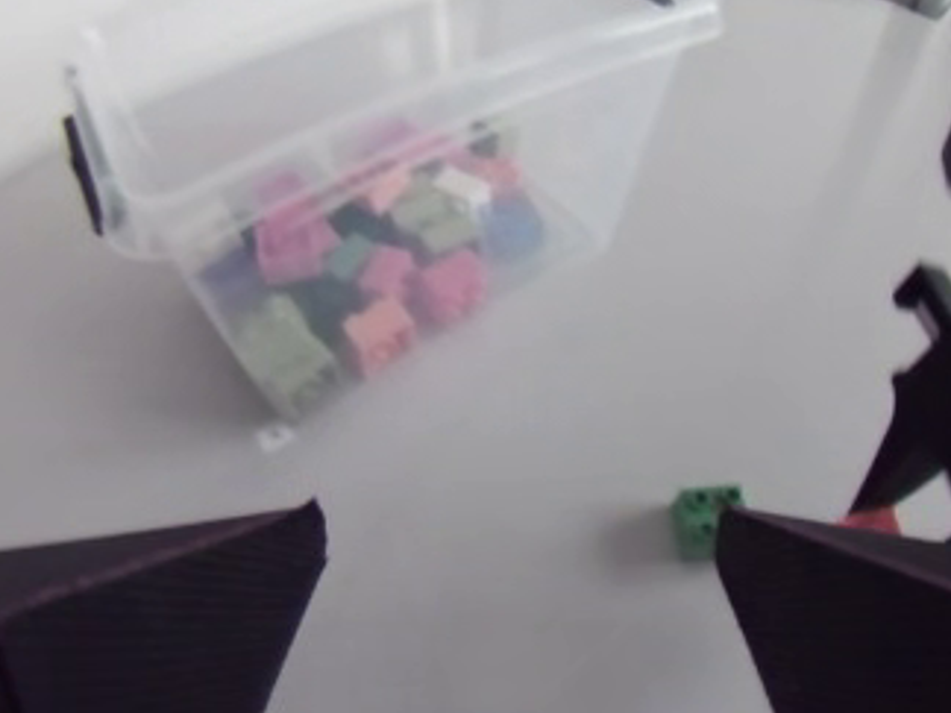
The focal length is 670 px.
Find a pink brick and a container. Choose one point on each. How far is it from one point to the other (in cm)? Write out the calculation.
Pink brick: at (450, 283), depth: about 33.6 cm
Container: at (359, 121), depth: about 20.1 cm
Offset in the image plane: about 4.3 cm
Depth offset = 33.6 - 20.1 = 13.5 cm
Straight-line distance = sqrt(offset in the image plane^2 + depth offset^2) = sqrt(4.3^2 + 13.5^2) = 14.2 cm
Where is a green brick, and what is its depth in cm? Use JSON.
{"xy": [700, 506], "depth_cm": 29.4}
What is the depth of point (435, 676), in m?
0.266
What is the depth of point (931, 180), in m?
0.493
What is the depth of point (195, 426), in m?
0.330
